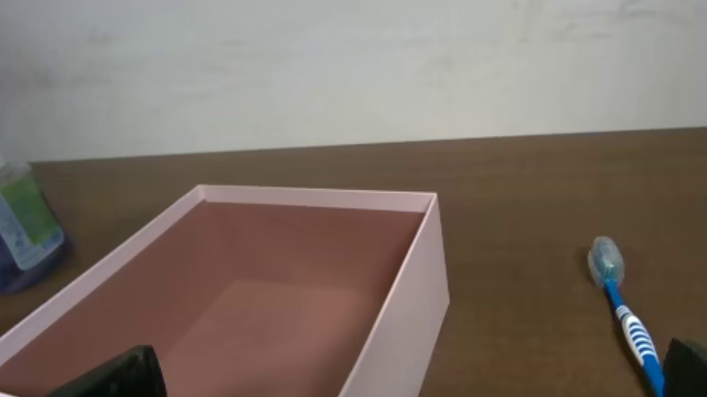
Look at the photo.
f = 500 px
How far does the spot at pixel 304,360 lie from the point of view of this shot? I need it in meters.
The spot at pixel 304,360 sits about 0.344 meters away.
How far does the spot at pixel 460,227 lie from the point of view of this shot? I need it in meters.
The spot at pixel 460,227 sits about 0.448 meters away.
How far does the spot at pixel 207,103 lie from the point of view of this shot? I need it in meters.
The spot at pixel 207,103 sits about 0.697 meters away.
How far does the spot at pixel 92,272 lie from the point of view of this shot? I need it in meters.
The spot at pixel 92,272 sits about 0.321 meters away.
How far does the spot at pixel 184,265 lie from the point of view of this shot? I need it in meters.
The spot at pixel 184,265 sits about 0.386 meters away.
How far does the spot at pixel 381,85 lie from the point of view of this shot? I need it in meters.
The spot at pixel 381,85 sits about 0.615 meters away.
